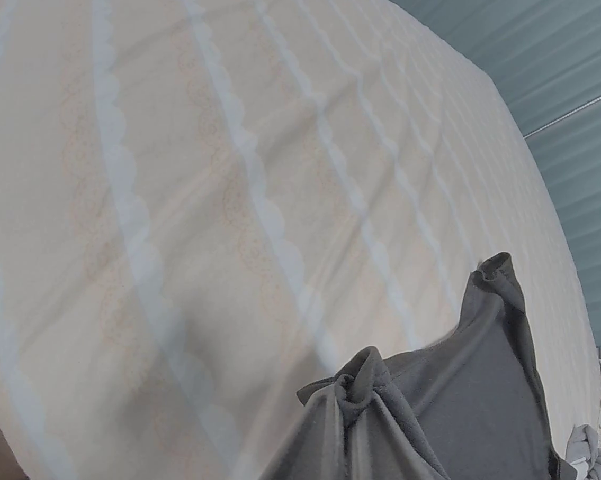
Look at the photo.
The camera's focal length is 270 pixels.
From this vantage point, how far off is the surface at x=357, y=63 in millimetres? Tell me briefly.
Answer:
287 mm from the camera.
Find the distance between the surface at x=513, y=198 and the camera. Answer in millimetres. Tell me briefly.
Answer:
That's 465 mm.
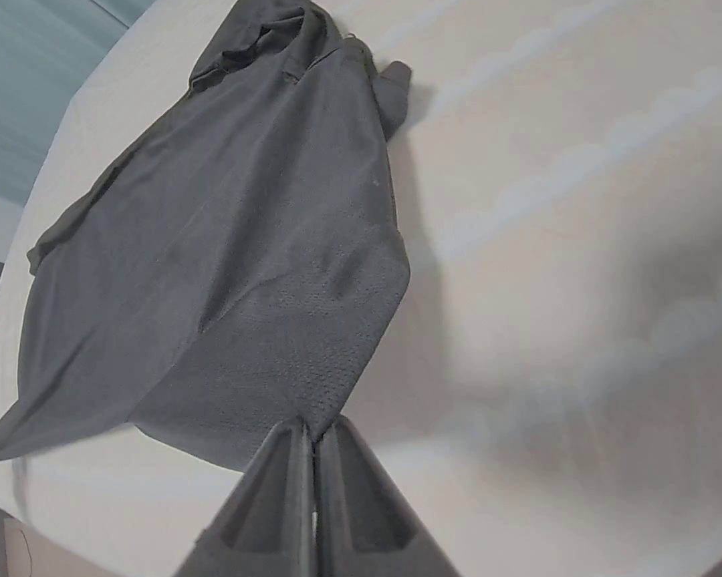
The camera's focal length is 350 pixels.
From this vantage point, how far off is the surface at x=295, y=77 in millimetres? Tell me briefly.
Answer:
205 mm from the camera.
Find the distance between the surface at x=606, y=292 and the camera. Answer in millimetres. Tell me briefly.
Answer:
That's 116 mm.
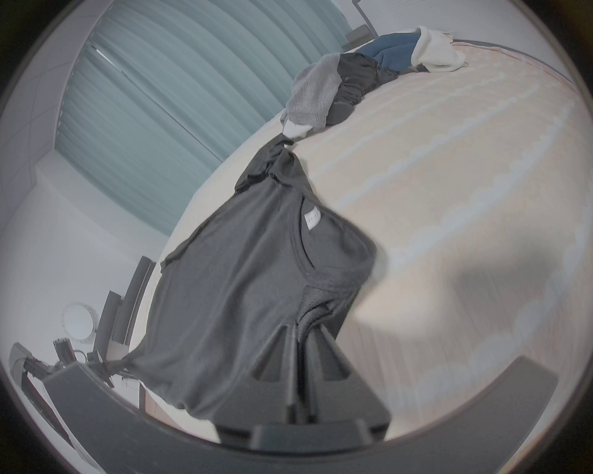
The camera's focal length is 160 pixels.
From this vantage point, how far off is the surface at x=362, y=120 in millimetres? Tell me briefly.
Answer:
215 mm from the camera.
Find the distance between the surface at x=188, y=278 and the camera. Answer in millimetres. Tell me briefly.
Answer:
That's 283 mm.
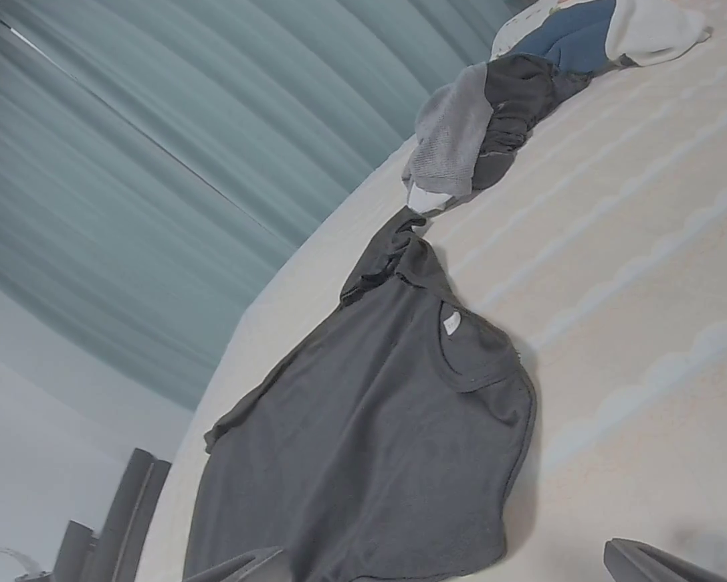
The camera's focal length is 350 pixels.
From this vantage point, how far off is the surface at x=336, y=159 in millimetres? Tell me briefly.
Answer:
1661 mm from the camera.
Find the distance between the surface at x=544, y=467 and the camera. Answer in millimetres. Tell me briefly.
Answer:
That's 138 mm.
